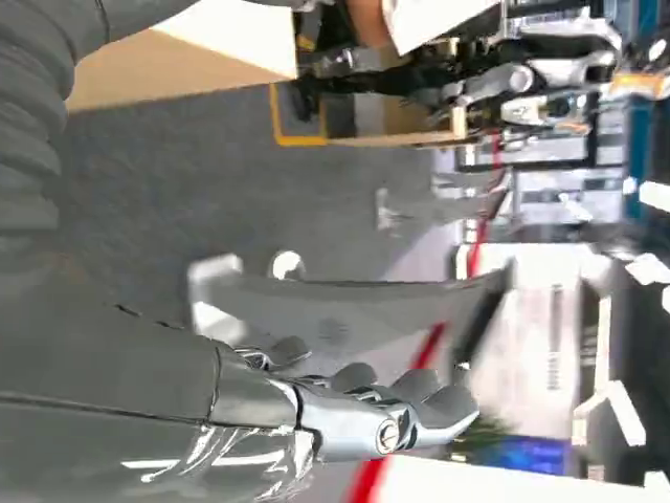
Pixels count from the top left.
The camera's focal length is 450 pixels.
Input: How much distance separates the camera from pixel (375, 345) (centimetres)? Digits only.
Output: 136.7
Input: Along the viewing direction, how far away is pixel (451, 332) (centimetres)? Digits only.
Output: 127.2
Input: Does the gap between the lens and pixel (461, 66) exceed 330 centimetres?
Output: Nope
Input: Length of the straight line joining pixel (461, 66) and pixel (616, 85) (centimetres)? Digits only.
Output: 66.9
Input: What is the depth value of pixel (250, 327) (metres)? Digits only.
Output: 1.538
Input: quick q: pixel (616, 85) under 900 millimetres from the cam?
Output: Nope
